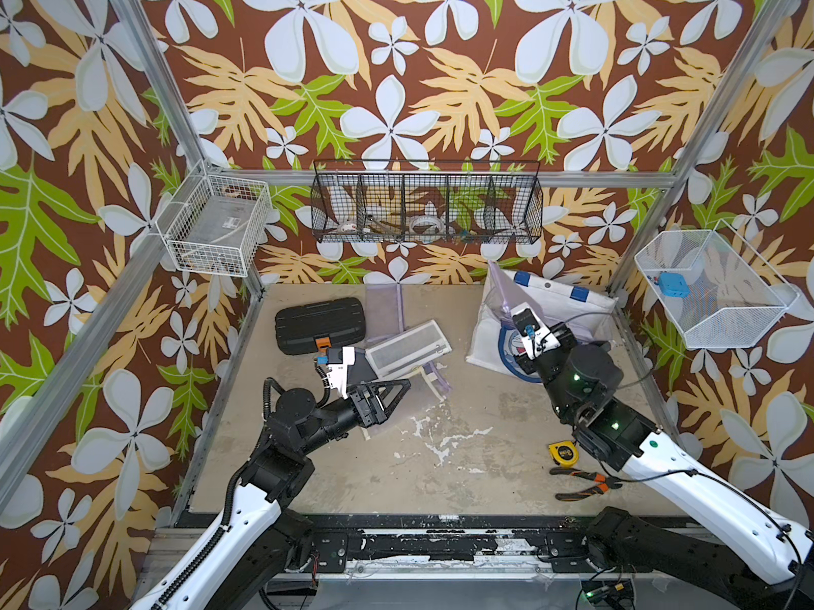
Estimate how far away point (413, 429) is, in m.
0.930
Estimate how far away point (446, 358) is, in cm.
105.7
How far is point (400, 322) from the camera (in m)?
1.123
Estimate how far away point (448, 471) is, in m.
0.866
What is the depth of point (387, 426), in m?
0.934
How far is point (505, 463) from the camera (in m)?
0.879
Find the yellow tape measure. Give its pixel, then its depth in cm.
(560, 456), 85.4 cm
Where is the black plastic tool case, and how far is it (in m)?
(324, 326), 1.071 m
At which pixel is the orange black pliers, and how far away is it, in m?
(602, 483), 0.842 m
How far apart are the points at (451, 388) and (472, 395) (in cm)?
6.0
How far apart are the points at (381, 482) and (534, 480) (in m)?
0.351
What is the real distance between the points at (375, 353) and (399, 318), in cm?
16.4
